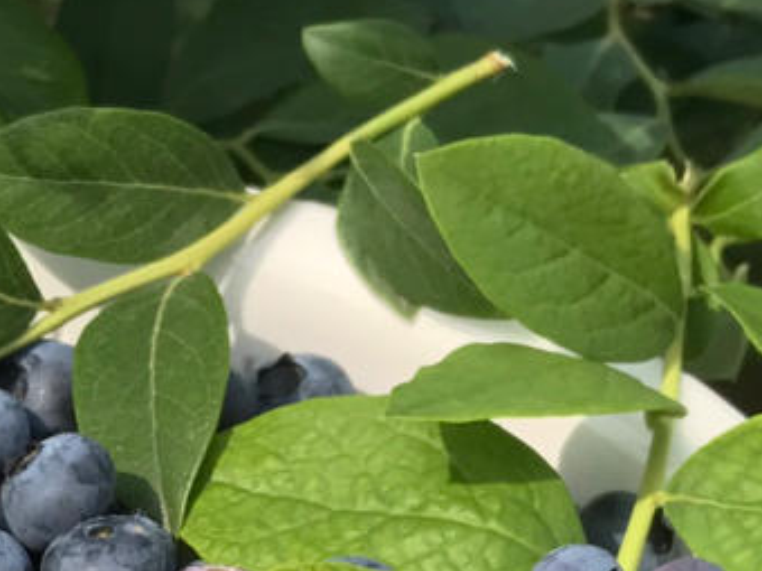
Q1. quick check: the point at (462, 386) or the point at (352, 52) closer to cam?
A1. The point at (462, 386).

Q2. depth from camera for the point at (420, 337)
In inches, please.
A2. Around 14.1 inches.

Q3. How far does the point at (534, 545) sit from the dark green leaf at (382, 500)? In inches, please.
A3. Around 0.7 inches.

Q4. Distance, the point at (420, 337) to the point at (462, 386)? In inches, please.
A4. Around 2.0 inches.

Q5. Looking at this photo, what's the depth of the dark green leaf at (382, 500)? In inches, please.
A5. Around 12.7 inches.

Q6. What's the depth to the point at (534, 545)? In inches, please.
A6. Around 12.6 inches.

